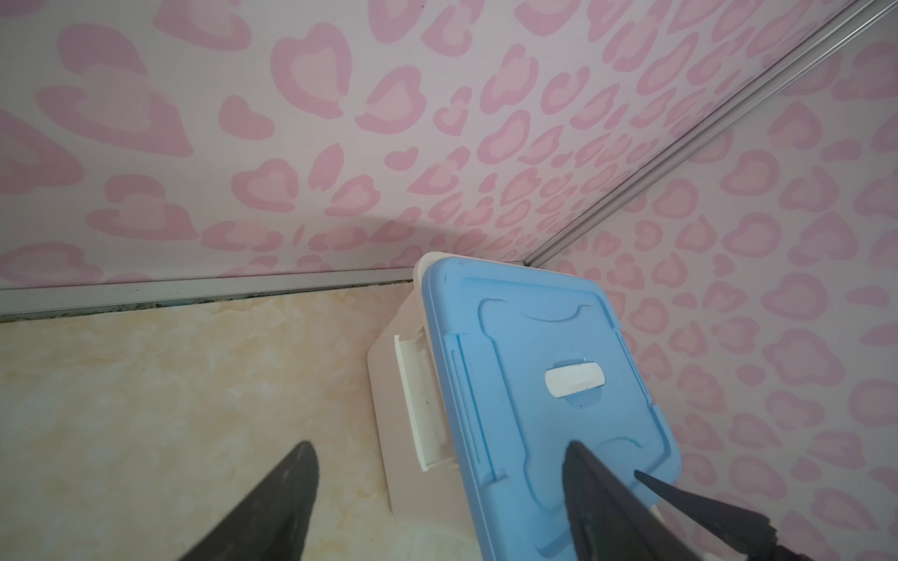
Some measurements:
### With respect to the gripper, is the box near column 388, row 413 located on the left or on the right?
left

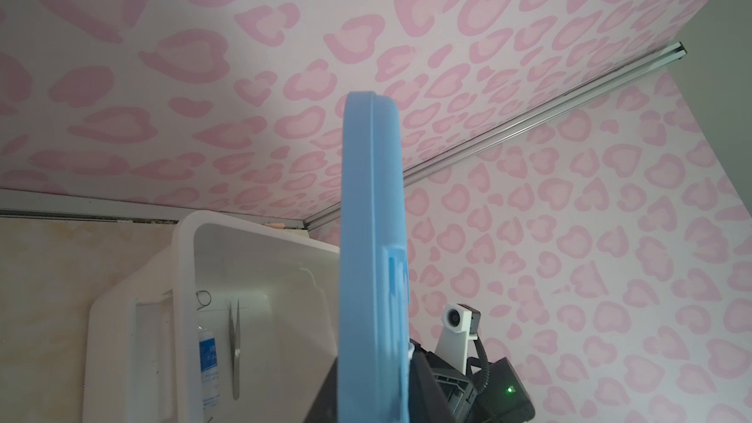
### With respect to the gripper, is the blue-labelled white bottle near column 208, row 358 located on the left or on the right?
left

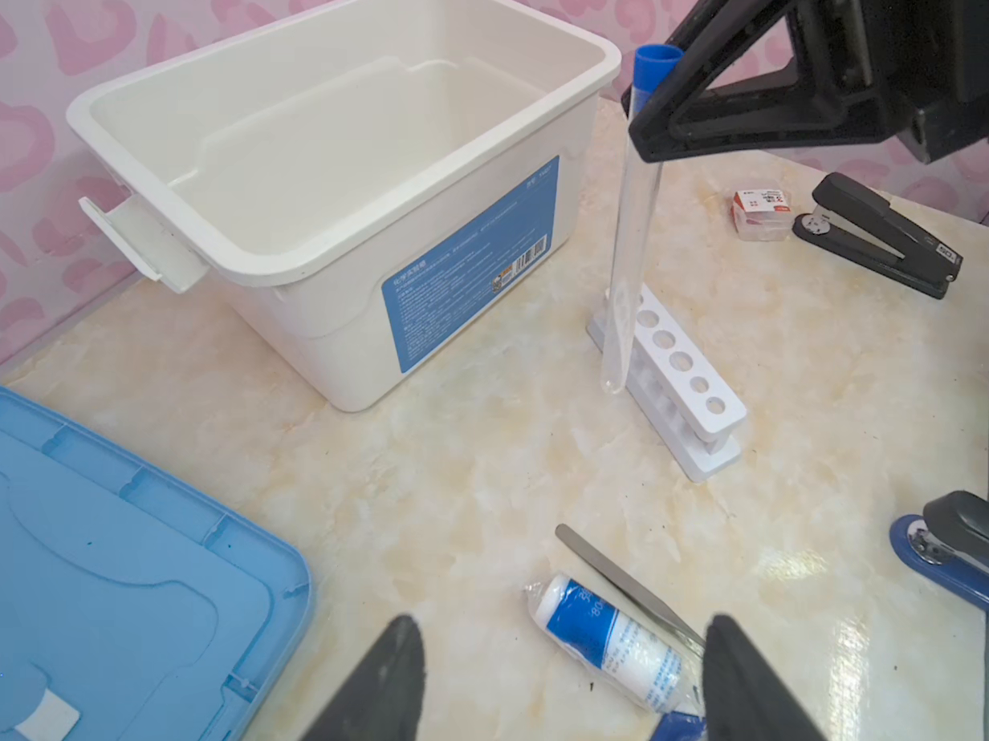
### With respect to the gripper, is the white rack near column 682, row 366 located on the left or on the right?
right

